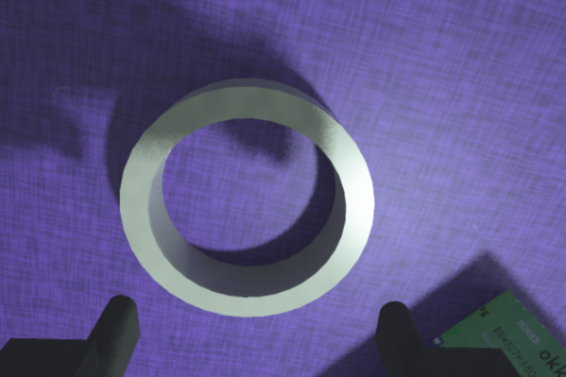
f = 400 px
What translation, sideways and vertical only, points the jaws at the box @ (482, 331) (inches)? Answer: 4.2 inches to the right and 2.2 inches down, roughly.
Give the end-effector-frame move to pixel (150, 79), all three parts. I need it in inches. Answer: The fingertips need to go 1.7 inches to the left, 2.3 inches up and 2.7 inches forward.
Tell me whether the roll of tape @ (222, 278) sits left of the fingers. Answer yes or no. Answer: Yes
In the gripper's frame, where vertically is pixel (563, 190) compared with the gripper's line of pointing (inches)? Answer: It's 0.5 inches up.
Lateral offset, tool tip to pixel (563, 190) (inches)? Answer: It comes to 5.3 inches to the right.
